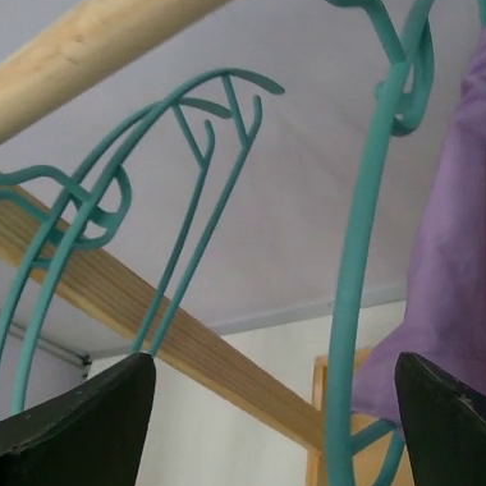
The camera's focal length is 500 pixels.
### How far does the arm still need to advance before the fingertips are even with the top rail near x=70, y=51?
12.8 cm forward.

### Relative to my fingertips, how far to the side is the top rail?
About 8.5 cm left.

